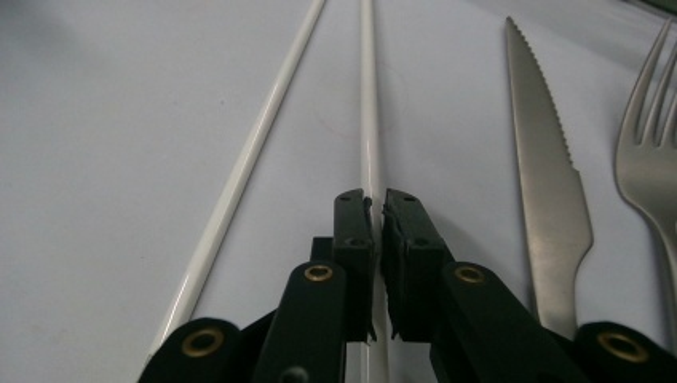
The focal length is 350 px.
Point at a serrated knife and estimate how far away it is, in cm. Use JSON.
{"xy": [548, 174], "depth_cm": 12.1}
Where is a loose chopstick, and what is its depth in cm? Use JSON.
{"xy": [256, 150], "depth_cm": 14.1}
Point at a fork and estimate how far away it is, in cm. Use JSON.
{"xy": [650, 150], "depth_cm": 12.1}
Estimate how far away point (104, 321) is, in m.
0.123
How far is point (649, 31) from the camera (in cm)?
13.9
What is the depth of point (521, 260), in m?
0.114
